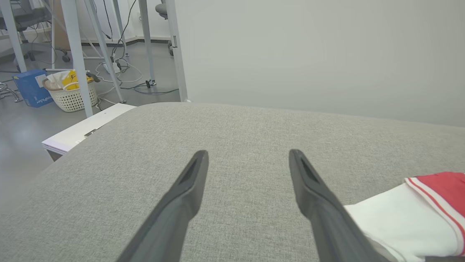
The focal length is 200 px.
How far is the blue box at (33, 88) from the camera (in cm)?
115.7
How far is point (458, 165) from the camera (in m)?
0.279
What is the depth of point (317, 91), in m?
0.628
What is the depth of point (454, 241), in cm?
16.7
